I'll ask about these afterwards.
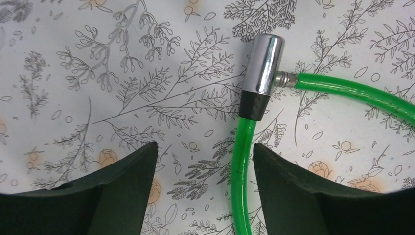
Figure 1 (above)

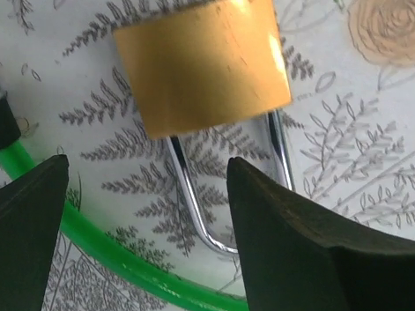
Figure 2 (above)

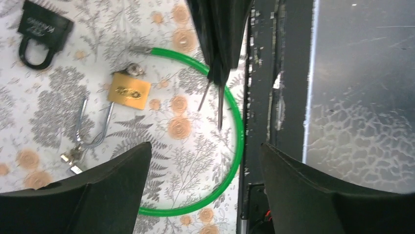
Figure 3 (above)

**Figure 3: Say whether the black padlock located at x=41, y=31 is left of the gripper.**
Yes

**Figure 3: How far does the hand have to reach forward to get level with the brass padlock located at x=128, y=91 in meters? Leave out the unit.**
0.160

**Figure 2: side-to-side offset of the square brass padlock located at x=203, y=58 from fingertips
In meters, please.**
right by 0.020

